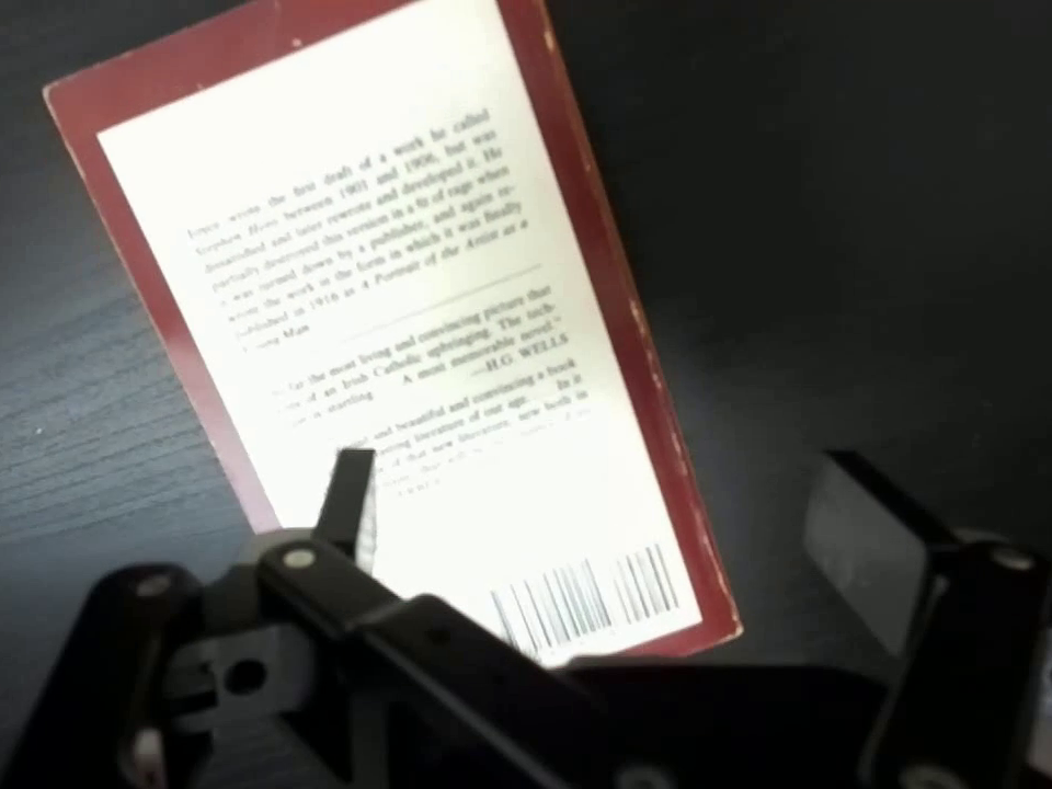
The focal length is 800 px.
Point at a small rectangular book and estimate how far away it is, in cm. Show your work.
Location: (332, 155)
Endpoints: (197, 414), (630, 276)
Apparent size = √((630 − 197)² + (414 − 276)²) = 454 px
Physical size ≈ 11.8 cm
Depth = focal length × physical size ÷ apparent size = 800 × 11.8 ÷ 454 = 20.8 cm
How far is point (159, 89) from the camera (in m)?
0.190
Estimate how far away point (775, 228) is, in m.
0.195
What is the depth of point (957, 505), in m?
0.214
